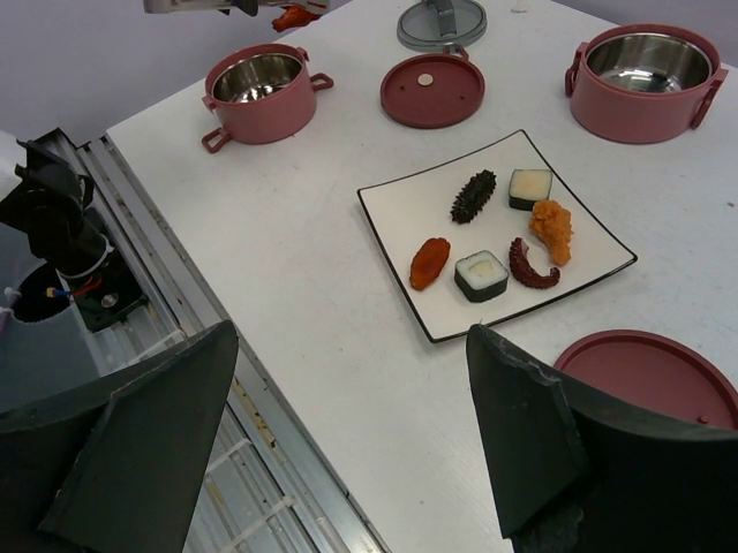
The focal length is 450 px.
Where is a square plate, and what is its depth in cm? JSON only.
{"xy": [408, 210], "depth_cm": 51.0}
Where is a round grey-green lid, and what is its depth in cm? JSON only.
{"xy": [431, 25], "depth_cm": 71.8}
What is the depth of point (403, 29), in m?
0.73
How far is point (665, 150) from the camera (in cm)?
52.2
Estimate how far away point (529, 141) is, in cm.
52.8
